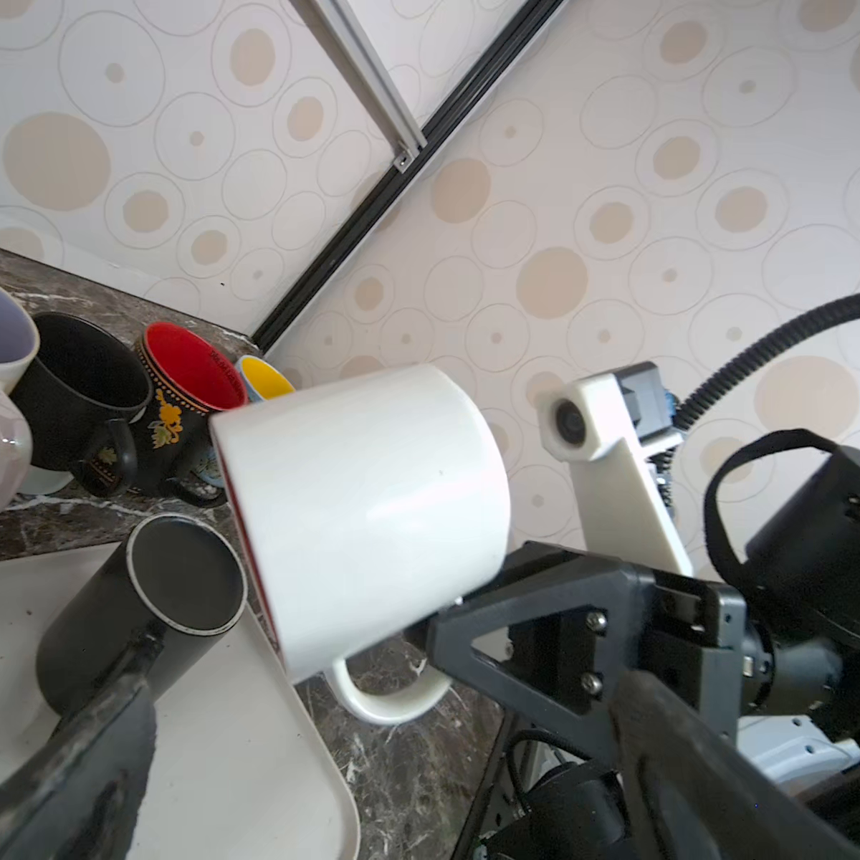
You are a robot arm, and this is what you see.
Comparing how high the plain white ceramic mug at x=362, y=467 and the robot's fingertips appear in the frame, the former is higher.
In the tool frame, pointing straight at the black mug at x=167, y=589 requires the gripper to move down.
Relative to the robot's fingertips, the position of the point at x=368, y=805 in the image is lower.
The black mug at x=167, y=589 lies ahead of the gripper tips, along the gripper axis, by 5.6 inches.
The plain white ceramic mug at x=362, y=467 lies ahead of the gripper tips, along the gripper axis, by 2.2 inches.
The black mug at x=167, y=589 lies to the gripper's left.
